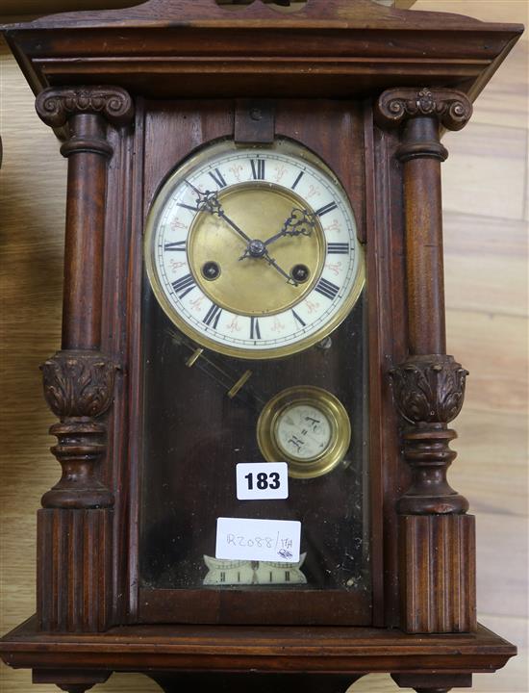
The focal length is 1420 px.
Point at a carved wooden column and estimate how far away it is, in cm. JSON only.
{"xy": [431, 381], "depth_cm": 95.7}
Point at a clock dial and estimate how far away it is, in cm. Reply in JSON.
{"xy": [253, 249], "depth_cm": 100.7}
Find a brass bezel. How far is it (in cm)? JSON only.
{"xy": [169, 307], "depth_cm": 100.3}
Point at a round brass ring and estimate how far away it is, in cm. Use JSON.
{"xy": [327, 411], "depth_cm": 99.4}
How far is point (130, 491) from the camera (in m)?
0.98
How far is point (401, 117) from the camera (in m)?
1.00
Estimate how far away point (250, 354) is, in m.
1.00
